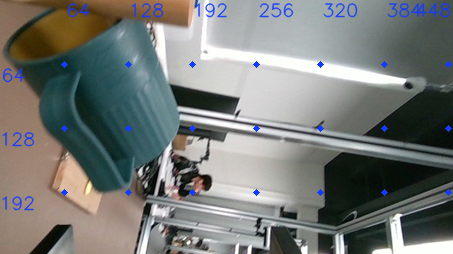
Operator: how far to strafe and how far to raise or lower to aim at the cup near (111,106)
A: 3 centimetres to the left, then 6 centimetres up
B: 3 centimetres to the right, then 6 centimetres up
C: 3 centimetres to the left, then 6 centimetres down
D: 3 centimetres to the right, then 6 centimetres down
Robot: A
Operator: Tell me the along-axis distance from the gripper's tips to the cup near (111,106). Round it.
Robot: 2 centimetres.
